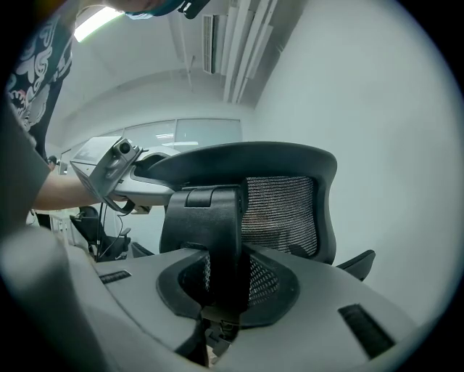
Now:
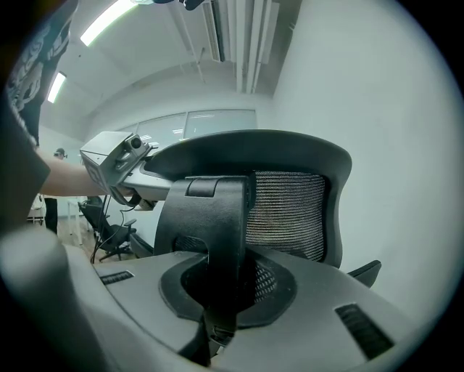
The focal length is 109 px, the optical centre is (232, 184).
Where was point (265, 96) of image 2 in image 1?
[249, 107]
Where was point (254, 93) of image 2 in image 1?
[238, 103]
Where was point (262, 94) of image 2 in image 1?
[246, 104]
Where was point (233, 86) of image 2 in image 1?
[219, 96]
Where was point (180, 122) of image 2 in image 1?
[169, 129]
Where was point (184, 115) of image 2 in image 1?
[173, 122]
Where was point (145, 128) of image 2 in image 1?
[131, 133]
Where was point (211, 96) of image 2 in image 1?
[199, 104]
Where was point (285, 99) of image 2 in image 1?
[267, 113]
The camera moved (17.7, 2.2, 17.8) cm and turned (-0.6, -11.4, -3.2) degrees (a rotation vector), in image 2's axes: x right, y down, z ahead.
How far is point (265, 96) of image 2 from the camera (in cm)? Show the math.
Same point in image 1: (249, 107)
Lens distortion: too large to triangulate
Depth by eye ~ 143.8 cm
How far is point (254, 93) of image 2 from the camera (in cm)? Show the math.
Same point in image 1: (238, 103)
Lens distortion: too large to triangulate
Depth by eye ~ 144.9 cm
